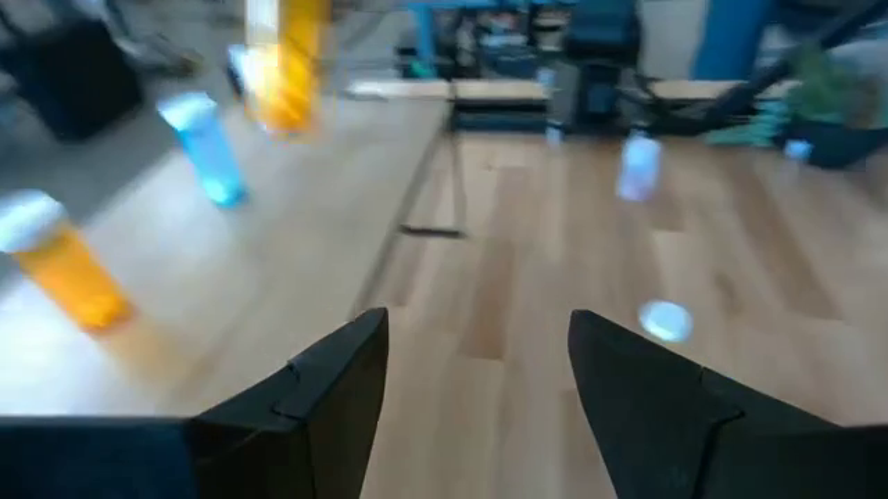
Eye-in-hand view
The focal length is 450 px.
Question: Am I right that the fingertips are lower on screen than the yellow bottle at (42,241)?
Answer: yes

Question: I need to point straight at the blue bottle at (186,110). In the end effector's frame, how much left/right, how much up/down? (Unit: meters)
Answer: left: 0.158, up: 0.046

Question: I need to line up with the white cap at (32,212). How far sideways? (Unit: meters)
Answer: left: 0.176

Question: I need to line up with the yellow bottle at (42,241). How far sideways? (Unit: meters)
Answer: left: 0.172

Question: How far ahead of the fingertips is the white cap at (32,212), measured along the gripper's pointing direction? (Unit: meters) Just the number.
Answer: 0.076

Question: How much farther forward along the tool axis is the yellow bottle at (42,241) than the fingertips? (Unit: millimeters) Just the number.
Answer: 71

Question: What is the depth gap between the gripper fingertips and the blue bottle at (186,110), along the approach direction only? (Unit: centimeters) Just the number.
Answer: 16.7

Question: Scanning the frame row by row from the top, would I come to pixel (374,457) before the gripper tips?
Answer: no

